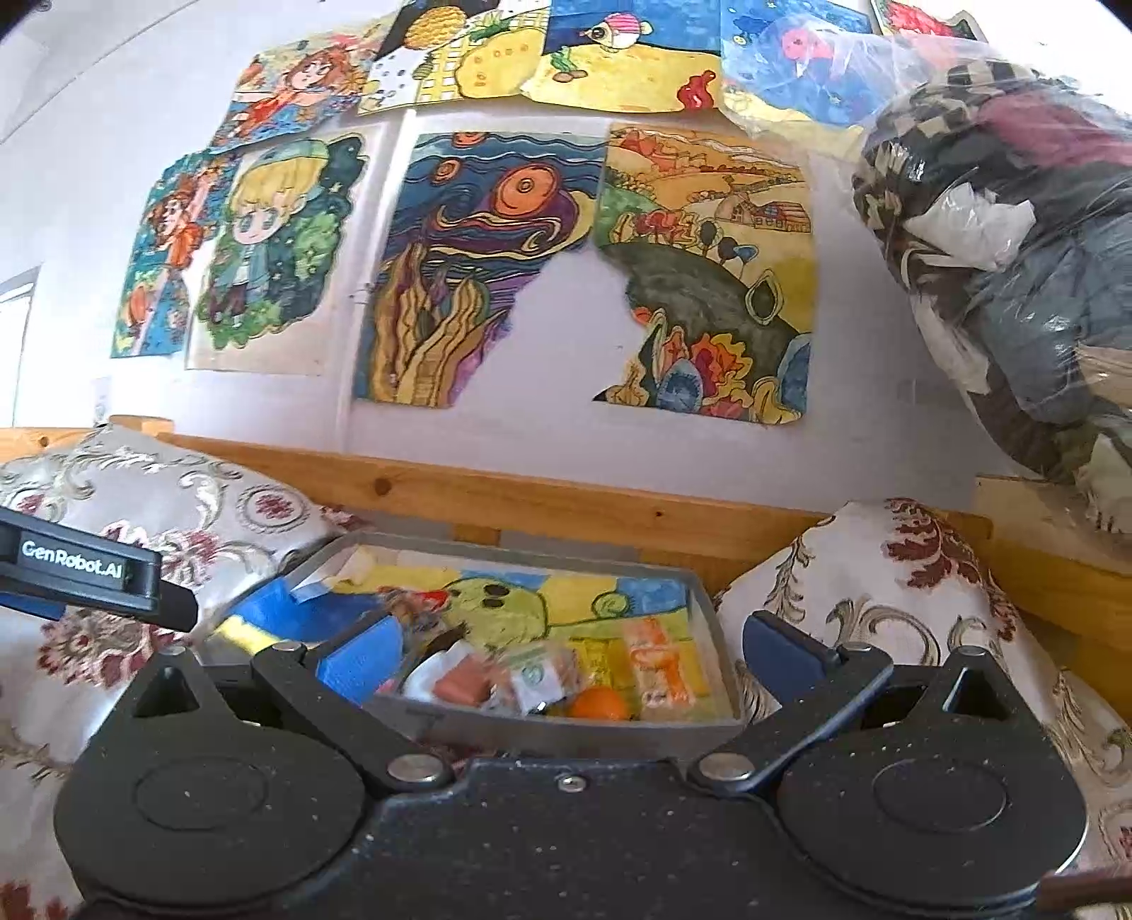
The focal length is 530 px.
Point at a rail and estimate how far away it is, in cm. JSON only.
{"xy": [567, 499], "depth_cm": 51.0}
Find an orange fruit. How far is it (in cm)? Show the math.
Pixel: (600, 705)
Endpoints: (571, 701), (628, 704)
Apparent size = sqrt((628 - 571)^2 + (704 - 701)^2) = 57 px
Actual size: about 3.2 cm
Distance = focal length * actual size / apparent size = 530 * 3.2 / 57 = 29.8 cm
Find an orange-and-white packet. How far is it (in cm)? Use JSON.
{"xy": [655, 662], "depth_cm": 33.1}
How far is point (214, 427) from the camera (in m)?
0.611
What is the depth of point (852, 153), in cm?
38.4
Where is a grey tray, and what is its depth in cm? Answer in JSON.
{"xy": [567, 733], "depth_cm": 26.7}
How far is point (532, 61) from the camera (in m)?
0.534
